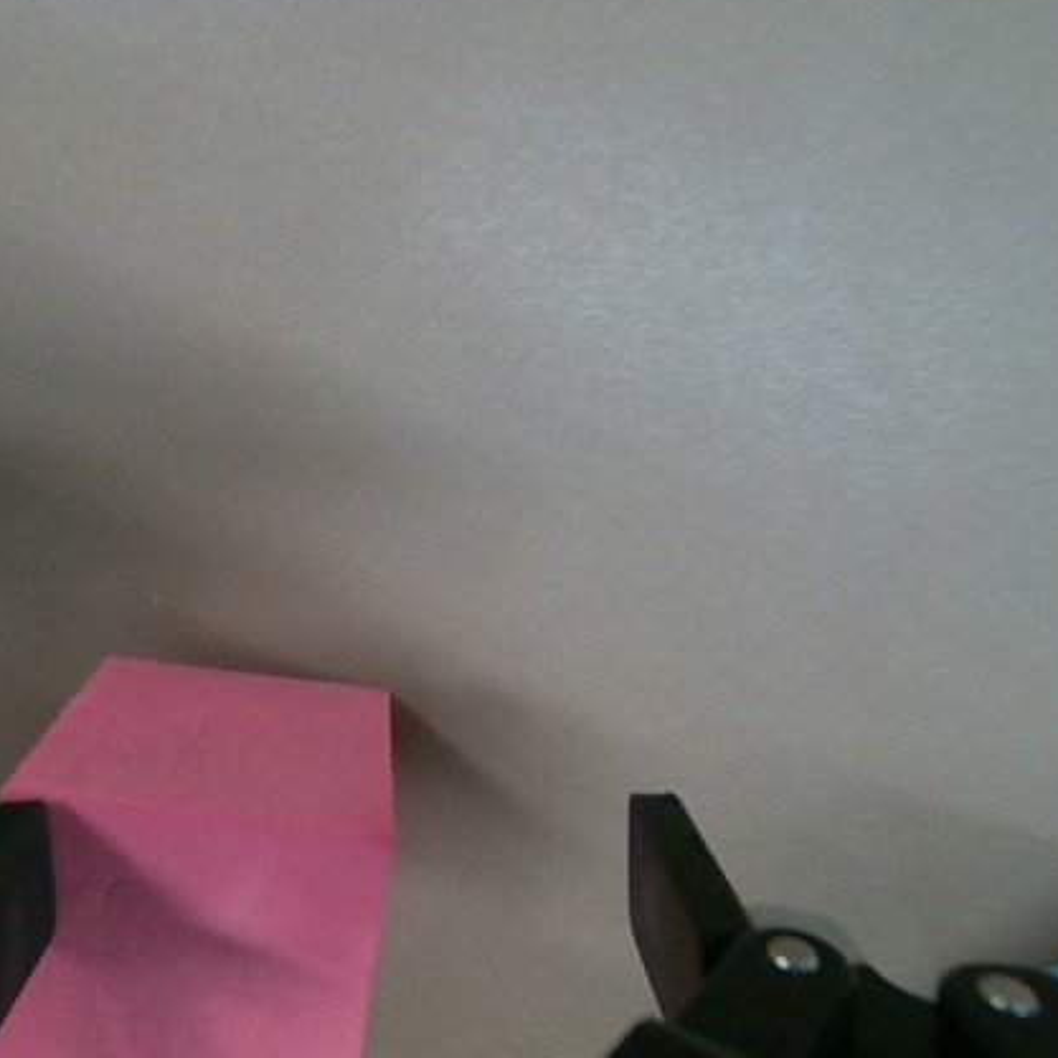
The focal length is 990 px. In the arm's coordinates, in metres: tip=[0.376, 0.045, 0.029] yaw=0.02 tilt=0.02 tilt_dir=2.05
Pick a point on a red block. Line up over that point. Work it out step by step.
Red block: pixel (211, 881)
Going straight down, the gripper lands at: (342, 810)
Offset right in the image ~ -0.018 m
Offset up in the image ~ -0.001 m
Image right, in the arm's axes = (cos(yaw), sin(yaw)) = (cos(0.02), sin(0.02)) = (1.000, 0.020)
Image up, in the arm's axes = (-sin(yaw), cos(yaw)) = (-0.020, 1.000)
Move = offset right * image right + offset up * image up = -0.018 * (1.000, 0.020) + (-0.001) * (-0.020, 1.000) = (-0.018, -0.001) m
Target = tip + move = (0.376, 0.045) + (-0.018, -0.001) = (0.358, 0.044) m
Length of the move = sqrt((-0.018)**2 + (-0.001)**2) = 0.018 m
Lined up to begin with (within 0.02 m)? 0.018 < 0.02, so yes
